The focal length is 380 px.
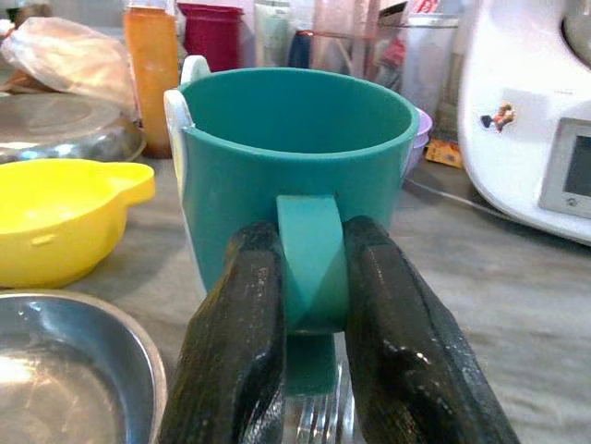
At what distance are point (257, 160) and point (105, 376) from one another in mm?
132

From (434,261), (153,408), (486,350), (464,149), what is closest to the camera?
(153,408)

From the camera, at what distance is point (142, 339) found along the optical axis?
16.3 centimetres

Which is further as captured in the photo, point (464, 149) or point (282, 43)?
point (282, 43)

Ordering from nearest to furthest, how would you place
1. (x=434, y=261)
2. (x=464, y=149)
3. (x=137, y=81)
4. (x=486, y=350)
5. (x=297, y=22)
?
(x=486, y=350) < (x=434, y=261) < (x=464, y=149) < (x=137, y=81) < (x=297, y=22)

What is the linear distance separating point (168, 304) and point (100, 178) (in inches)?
4.48

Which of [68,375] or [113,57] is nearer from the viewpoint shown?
[68,375]

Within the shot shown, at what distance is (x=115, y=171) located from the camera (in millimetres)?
266

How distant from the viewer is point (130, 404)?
15.3 centimetres

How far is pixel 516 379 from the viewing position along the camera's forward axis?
191 mm

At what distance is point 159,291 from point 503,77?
0.333m

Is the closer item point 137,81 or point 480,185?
point 480,185

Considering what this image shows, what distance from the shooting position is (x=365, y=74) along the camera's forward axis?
0.448 m

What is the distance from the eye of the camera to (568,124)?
30.3cm

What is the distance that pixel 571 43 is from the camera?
0.325 m

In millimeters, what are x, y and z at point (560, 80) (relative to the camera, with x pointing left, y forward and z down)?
(-224, 315, -115)

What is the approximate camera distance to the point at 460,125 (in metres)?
0.337

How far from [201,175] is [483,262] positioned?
0.826 ft

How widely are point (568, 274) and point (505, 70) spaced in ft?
0.597

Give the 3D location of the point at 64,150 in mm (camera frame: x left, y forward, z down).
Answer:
(198, 320, -57)

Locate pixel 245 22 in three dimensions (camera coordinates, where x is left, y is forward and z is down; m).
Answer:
(0.079, 0.591, -0.307)

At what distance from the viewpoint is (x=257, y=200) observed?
0.097 meters

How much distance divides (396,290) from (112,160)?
13.71 inches
